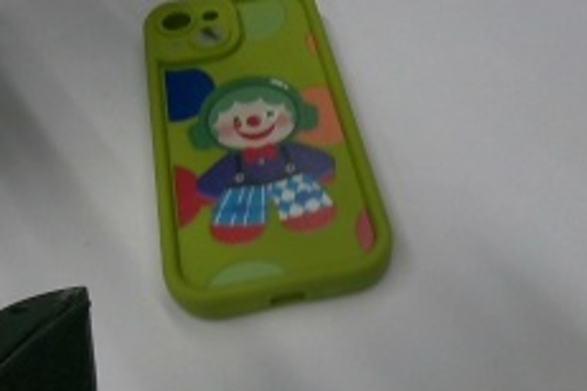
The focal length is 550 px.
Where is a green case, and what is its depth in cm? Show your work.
Position in the image: (273, 212)
Edge pixels: (157, 165), (357, 133)
Apparent size = √((357 − 157)² + (165 − 133)²) = 203 px
Physical size ≈ 7.4 cm
Depth = focal length × physical size ÷ apparent size = 550 × 7.4 ÷ 203 = 20.0 cm
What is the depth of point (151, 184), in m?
0.21
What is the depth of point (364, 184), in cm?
18.9
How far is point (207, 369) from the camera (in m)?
0.17
